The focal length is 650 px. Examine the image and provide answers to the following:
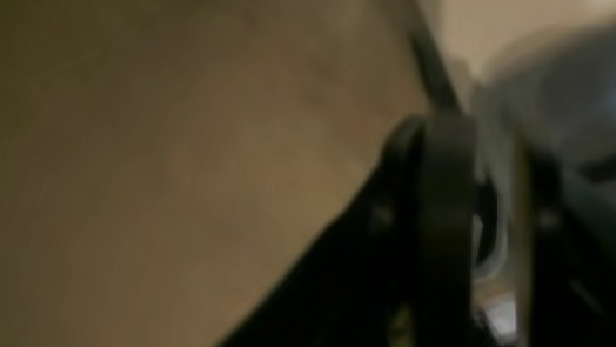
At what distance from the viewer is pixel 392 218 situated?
0.09m

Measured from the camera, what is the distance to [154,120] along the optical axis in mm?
1213

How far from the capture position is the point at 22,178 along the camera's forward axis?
1412 mm

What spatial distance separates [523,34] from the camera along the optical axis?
0.19 metres

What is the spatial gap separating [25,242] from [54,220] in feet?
0.33

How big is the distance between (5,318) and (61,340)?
14.4 centimetres

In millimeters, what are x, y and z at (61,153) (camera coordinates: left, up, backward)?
(427, 31, -1345)

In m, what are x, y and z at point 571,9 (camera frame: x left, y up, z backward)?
(-0.076, 0.048, -0.178)

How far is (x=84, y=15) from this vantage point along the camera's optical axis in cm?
125.7

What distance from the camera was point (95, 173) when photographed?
4.311 feet

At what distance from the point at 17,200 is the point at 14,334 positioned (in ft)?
0.98

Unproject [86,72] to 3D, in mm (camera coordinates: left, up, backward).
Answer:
(363, 171, -1277)

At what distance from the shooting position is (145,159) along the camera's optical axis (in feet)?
4.08

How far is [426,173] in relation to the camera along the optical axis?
0.311 feet

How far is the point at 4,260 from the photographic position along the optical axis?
4.886 feet
